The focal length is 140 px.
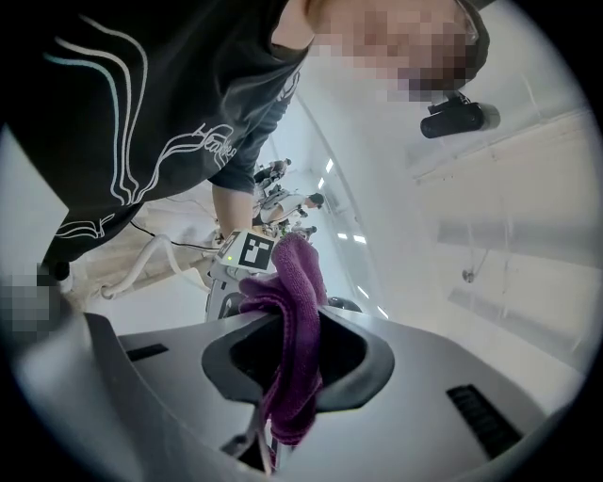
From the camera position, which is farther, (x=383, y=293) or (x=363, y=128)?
(x=383, y=293)

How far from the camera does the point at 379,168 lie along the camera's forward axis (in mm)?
2329

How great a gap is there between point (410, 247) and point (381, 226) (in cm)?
78.8

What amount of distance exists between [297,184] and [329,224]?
8.918 ft

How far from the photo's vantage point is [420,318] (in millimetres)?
2604

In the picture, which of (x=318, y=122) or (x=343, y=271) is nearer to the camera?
(x=318, y=122)

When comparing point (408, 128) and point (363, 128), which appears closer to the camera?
point (408, 128)

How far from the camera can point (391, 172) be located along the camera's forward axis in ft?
7.516

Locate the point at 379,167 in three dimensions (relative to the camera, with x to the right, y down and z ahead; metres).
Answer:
(1.444, -1.319, 2.322)

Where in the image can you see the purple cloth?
(294, 320)

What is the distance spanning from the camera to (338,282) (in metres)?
7.592

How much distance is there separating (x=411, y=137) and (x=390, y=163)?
1.991ft

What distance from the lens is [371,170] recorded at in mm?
2364

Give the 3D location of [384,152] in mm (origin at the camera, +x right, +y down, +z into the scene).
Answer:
(1569, -1604, 2246)

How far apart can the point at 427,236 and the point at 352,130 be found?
2.599 meters

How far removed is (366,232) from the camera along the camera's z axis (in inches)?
100.05

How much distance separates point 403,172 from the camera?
223.7 centimetres

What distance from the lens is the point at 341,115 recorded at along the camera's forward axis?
89.59 inches
